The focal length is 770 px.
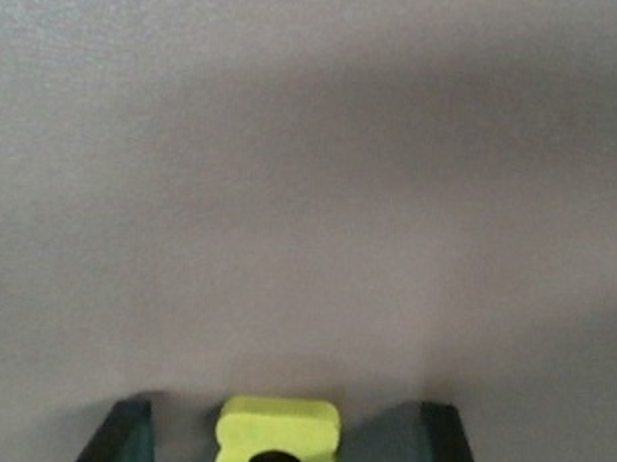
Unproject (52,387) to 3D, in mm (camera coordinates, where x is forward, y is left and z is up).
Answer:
(162, 52, -32)

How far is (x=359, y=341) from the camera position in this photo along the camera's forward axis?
0.155 meters

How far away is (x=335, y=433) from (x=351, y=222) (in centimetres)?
4.1

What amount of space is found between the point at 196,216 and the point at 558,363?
0.077 m

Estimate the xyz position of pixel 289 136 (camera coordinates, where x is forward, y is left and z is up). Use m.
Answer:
(0.144, 0.003, 0.018)

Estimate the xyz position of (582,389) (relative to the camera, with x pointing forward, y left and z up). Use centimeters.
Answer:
(15.4, -5.5, -3.1)

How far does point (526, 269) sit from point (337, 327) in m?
0.039

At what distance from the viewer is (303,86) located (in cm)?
14.1

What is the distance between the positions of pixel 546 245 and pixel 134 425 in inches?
3.38

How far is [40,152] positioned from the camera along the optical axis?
0.148 meters

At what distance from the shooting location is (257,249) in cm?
15.1

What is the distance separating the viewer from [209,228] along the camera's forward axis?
15.0 centimetres

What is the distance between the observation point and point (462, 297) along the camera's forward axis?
151mm

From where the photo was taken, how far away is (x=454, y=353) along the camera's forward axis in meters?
0.154

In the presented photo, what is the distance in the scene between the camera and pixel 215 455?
0.164m

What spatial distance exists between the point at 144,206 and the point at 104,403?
43mm

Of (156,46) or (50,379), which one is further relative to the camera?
(50,379)

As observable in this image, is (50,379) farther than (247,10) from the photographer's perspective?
Yes

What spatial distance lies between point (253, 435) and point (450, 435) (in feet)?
0.126

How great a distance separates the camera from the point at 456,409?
158 mm

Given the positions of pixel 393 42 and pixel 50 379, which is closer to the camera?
pixel 393 42
